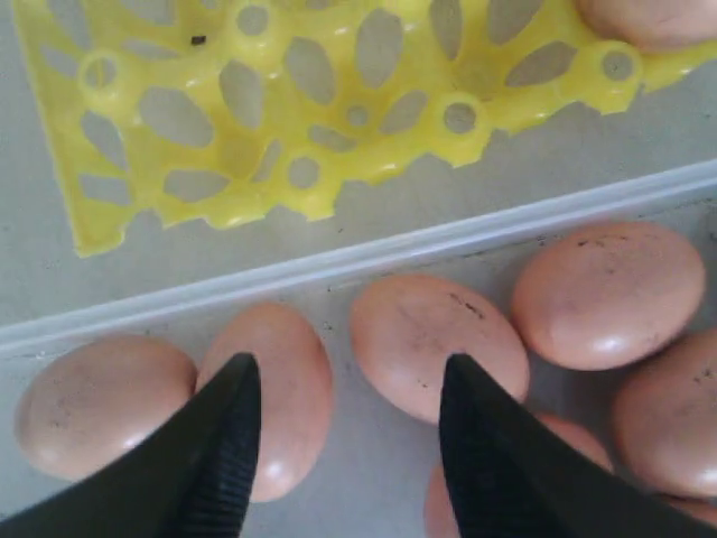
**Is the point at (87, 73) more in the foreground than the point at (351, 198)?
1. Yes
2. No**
1

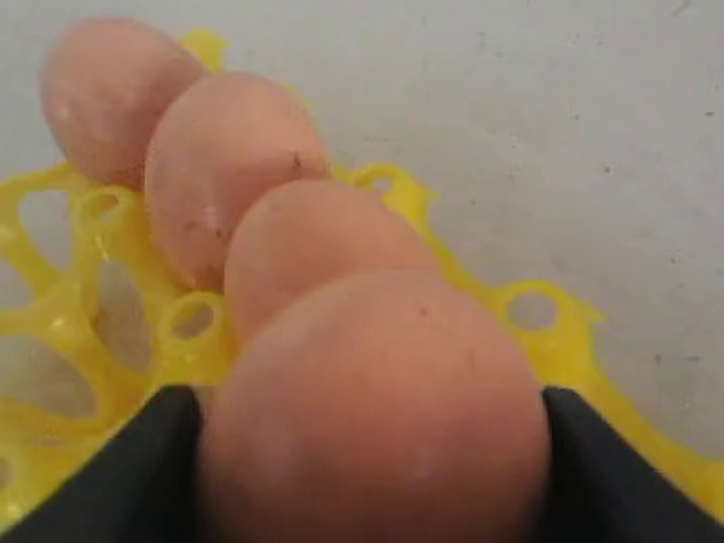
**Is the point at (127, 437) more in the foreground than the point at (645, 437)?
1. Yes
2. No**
1

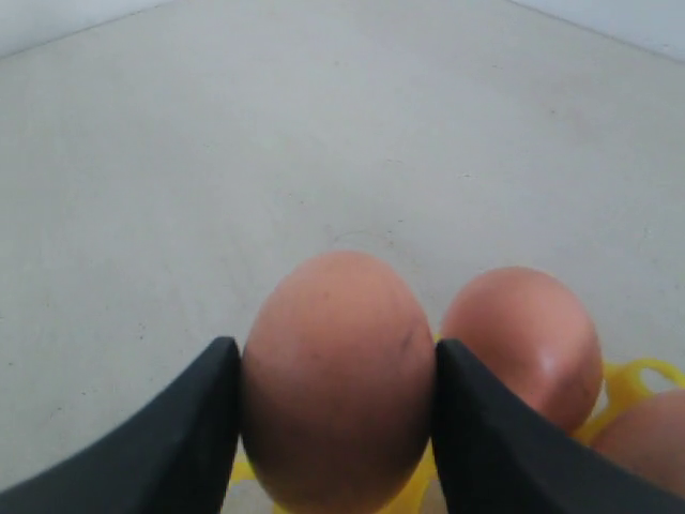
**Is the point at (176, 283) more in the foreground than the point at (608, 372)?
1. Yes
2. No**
2

